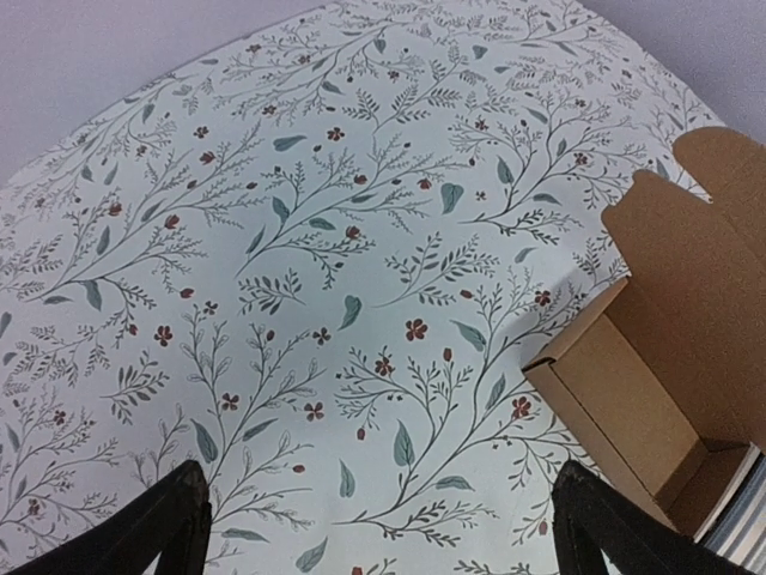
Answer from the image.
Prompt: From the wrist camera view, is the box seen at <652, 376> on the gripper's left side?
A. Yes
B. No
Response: B

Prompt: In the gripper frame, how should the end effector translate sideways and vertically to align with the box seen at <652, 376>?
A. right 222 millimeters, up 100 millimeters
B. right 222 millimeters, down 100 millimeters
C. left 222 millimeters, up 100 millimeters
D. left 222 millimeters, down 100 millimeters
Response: B

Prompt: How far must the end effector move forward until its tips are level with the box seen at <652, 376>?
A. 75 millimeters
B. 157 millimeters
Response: B

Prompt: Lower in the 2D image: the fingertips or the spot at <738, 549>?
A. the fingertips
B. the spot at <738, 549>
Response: B

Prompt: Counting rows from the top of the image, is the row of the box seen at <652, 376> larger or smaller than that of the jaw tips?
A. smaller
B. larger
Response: A

